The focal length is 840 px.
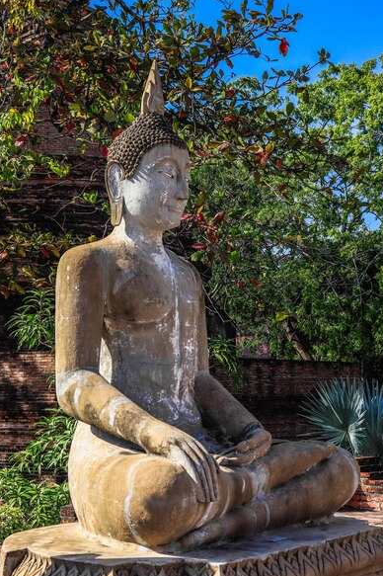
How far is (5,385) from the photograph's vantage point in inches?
394

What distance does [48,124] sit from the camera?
1181cm

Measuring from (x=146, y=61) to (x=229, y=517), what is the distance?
423 centimetres

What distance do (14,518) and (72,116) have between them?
3.35 m

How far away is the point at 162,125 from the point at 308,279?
12359mm

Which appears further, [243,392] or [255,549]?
[243,392]

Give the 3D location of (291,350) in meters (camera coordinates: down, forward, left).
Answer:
(1.42, 19.24, -2.29)

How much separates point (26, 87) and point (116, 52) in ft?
2.54

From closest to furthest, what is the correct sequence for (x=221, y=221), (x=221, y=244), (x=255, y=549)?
(x=255, y=549) < (x=221, y=221) < (x=221, y=244)

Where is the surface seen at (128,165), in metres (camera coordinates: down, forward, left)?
(-0.56, 3.83, 0.29)

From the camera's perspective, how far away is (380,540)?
368 cm

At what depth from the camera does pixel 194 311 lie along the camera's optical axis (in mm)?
3927

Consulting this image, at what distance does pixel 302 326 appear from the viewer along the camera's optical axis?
1676 centimetres

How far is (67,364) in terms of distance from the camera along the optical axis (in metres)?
3.50

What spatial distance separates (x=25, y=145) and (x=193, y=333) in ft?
15.0

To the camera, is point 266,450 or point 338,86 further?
point 338,86

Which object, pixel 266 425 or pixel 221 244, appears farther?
pixel 266 425

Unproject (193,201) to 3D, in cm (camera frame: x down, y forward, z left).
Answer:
(-76, 732, -2)

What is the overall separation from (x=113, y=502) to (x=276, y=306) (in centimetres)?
1350

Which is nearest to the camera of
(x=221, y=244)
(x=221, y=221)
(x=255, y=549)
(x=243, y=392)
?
(x=255, y=549)

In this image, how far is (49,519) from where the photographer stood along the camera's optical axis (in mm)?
7247

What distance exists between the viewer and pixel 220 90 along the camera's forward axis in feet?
22.7

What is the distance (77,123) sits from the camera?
23.4ft
